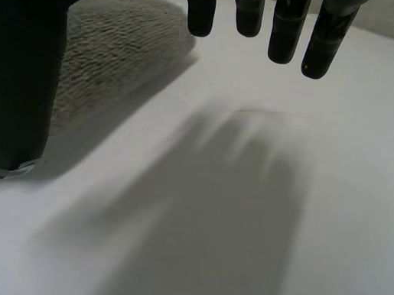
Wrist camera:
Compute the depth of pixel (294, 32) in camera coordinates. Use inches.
5.4 in
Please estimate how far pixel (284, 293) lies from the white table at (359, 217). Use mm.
78 mm
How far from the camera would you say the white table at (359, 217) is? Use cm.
18.4 cm
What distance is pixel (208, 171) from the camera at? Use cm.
18.8 cm
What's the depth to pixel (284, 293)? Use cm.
13.9 cm
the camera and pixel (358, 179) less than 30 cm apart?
Yes
